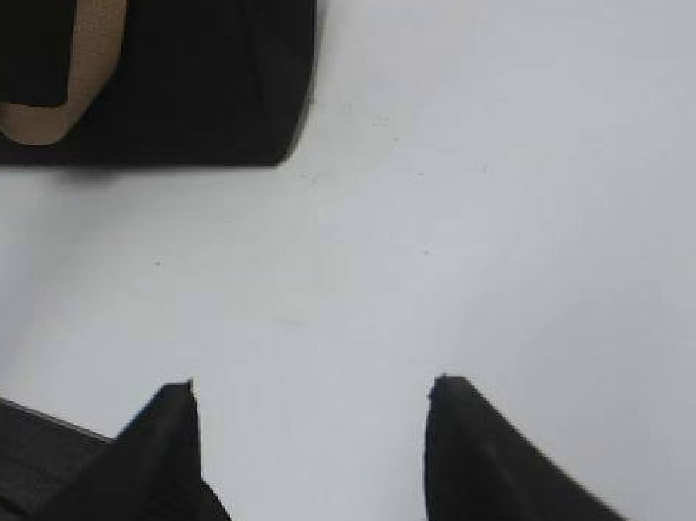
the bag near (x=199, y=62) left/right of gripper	Left
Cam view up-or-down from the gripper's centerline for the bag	Up
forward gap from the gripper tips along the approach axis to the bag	29 cm
